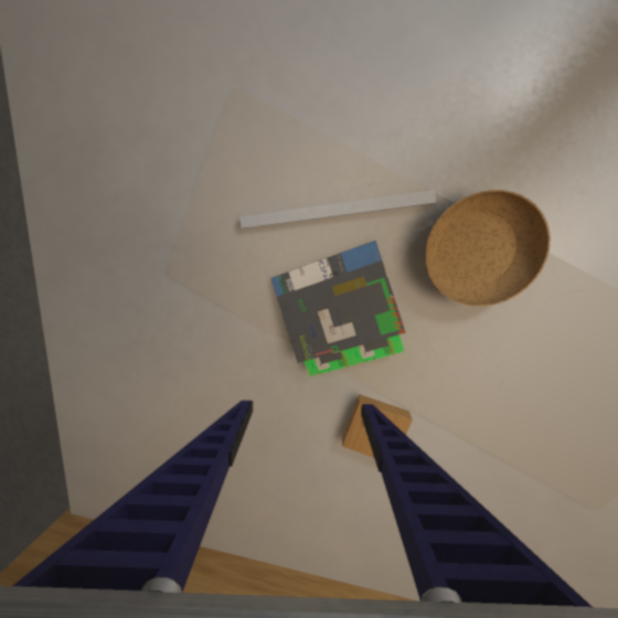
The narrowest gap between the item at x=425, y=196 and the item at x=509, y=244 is 1.6 cm.
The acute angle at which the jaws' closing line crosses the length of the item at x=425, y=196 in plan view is 8 deg.
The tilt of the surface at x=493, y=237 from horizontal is 0 deg.
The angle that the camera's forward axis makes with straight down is 16 deg.
